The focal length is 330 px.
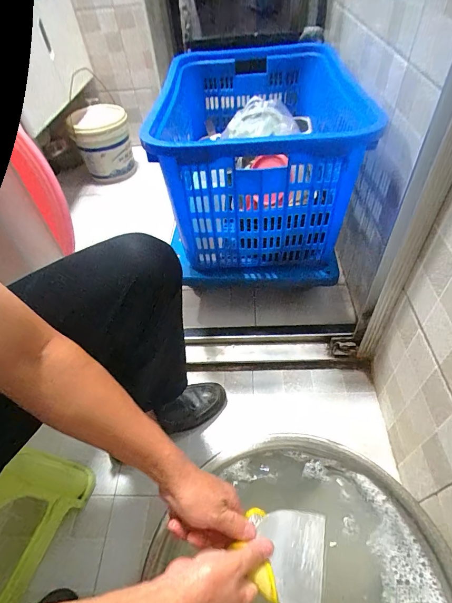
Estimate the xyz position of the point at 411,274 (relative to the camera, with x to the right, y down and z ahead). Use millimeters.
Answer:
(344, -50, 612)

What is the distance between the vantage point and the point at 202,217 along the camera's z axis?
0.72 meters

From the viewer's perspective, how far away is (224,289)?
89.7cm

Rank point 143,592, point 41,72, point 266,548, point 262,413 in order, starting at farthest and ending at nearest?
point 41,72 → point 262,413 → point 266,548 → point 143,592

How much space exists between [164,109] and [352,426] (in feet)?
3.36

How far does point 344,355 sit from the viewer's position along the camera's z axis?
0.83 metres

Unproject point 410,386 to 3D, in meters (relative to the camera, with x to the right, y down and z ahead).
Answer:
(0.351, 0.162, 0.629)

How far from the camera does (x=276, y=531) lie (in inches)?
17.65

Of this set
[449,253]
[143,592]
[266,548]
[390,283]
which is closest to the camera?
[143,592]

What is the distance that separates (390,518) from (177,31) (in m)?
1.80

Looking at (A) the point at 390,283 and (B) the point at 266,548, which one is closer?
(B) the point at 266,548

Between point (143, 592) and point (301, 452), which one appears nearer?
point (143, 592)

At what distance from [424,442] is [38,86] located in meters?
1.78

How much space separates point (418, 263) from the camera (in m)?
0.58

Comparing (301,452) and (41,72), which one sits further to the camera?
(41,72)

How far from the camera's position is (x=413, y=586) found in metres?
0.48

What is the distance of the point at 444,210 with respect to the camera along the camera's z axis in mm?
502

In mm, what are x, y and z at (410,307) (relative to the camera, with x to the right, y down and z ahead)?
(341, 10, 610)

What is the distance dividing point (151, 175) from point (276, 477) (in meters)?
1.53

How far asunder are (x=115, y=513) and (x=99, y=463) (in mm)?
110

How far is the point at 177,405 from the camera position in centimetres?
75.6

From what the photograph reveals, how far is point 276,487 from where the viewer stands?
1.903 feet

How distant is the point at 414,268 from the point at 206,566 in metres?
0.56
